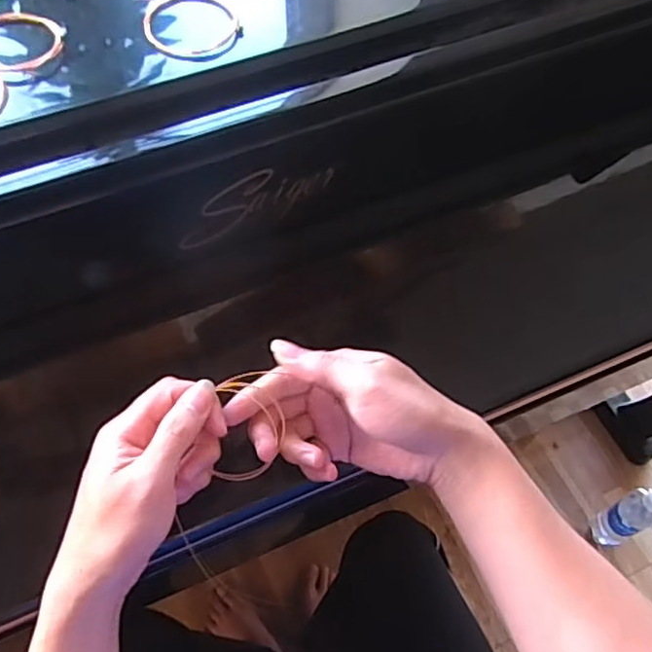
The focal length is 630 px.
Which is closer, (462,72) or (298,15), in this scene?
(462,72)

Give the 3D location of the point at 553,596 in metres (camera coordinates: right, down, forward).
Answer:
(0.134, 0.161, 0.359)

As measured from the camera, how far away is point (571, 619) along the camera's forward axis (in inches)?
13.89

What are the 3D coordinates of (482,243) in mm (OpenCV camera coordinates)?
(360, -181, 1480)

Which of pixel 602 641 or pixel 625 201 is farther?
pixel 625 201

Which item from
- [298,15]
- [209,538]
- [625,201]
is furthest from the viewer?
[625,201]

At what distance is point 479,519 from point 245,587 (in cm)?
83.6

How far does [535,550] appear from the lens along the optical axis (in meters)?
0.366

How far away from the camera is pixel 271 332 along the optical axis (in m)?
1.431

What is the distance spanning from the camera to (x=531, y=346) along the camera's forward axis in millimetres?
1465

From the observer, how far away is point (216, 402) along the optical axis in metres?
0.364

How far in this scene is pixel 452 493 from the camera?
1.289ft

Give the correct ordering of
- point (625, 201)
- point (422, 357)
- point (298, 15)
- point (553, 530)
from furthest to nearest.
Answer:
point (422, 357), point (625, 201), point (298, 15), point (553, 530)

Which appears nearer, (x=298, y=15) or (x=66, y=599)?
(x=66, y=599)

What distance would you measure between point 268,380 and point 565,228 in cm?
111.1

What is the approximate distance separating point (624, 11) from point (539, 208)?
0.903 metres

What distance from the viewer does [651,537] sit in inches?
45.34

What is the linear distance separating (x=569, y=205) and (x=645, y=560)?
2.308 ft

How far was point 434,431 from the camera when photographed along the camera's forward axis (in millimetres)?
370

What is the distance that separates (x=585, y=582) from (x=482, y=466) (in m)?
0.089

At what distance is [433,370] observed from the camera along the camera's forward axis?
1650 mm

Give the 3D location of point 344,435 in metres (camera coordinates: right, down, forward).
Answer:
(0.012, 0.075, 0.414)

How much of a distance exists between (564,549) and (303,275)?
3.535 ft
